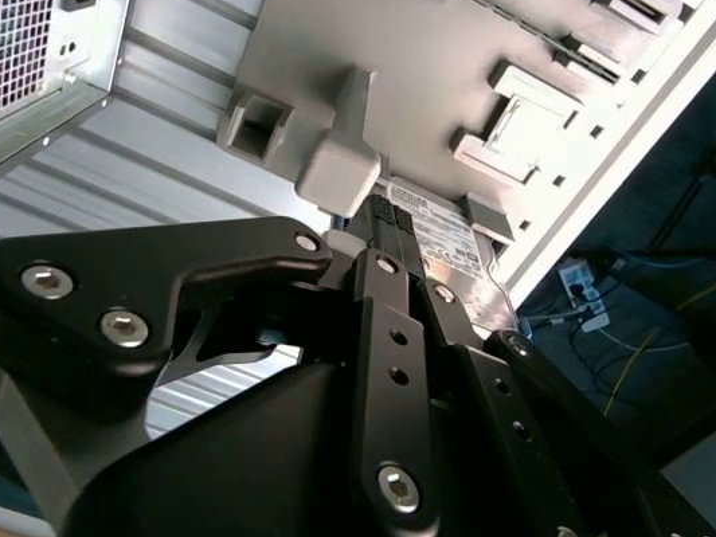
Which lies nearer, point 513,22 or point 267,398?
point 267,398

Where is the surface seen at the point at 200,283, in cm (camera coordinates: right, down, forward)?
(-2.6, 0.3, 8.9)

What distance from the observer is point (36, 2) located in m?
0.245

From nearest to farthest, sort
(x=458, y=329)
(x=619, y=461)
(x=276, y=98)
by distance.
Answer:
(x=619, y=461) < (x=458, y=329) < (x=276, y=98)

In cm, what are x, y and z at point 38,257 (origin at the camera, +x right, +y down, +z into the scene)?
(-4.5, -0.2, 7.4)

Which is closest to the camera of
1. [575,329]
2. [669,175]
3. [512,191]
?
[512,191]

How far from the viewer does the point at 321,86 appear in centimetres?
33.5

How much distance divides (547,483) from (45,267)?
0.077 metres

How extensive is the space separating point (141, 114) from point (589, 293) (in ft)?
4.106

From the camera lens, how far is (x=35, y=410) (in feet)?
0.217

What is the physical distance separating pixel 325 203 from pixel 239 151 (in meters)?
0.119

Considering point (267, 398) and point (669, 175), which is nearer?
point (267, 398)

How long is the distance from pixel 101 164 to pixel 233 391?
23.0 cm

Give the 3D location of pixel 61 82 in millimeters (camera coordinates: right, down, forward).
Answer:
(-170, -107, 298)

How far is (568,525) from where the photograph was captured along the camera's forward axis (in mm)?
71

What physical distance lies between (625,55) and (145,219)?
34.2 cm

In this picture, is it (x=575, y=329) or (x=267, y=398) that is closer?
(x=267, y=398)

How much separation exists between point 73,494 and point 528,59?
33.0cm

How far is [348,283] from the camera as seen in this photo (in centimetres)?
11.9

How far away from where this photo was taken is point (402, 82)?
1.084ft

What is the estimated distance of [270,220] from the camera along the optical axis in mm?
113

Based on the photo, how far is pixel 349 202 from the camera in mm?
225

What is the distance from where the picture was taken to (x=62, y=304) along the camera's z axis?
69 millimetres
